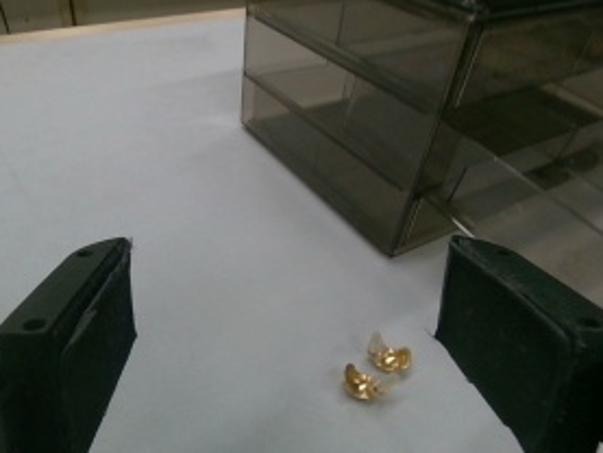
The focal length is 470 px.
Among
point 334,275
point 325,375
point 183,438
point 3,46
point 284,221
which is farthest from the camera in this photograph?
point 3,46

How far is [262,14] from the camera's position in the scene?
0.237 metres

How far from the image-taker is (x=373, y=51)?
18.5cm

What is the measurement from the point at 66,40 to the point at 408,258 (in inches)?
12.07

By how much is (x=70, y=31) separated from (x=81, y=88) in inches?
4.13

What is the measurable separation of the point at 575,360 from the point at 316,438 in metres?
0.100

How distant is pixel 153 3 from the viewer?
112.3cm

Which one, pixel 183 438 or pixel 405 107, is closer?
pixel 183 438

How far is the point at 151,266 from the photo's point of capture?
0.630 feet

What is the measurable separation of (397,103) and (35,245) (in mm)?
158

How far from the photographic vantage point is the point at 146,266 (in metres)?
0.192

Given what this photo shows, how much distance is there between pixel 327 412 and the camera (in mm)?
159

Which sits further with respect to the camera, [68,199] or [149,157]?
[149,157]

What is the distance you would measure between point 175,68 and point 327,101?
173 mm

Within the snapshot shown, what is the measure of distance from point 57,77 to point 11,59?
1.76 inches

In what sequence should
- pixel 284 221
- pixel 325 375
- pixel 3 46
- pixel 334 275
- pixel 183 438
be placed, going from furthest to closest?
pixel 3 46 > pixel 284 221 > pixel 334 275 > pixel 325 375 > pixel 183 438

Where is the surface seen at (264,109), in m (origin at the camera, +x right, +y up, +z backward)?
(-0.021, 0.063, -0.258)

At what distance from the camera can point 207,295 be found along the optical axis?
18.7cm

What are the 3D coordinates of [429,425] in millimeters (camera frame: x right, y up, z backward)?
(42, -67, -163)

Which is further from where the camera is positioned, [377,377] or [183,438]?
[377,377]

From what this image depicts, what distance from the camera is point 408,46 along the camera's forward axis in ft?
0.565

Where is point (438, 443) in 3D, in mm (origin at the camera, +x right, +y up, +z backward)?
(44, -71, -159)

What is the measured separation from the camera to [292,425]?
153 mm
